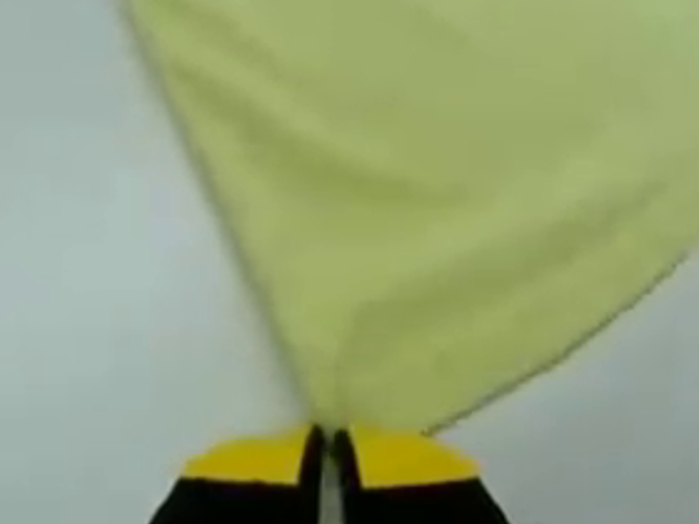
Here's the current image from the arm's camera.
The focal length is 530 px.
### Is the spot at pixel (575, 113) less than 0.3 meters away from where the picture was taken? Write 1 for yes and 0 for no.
1

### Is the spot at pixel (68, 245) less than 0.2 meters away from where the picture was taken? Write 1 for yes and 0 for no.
1

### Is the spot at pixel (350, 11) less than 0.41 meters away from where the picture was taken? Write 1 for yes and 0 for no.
1

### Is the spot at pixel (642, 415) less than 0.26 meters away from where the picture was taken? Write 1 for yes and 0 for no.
1

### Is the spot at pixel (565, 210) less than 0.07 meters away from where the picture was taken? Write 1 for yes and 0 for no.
0

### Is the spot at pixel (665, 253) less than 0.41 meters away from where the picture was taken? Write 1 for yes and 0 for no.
1

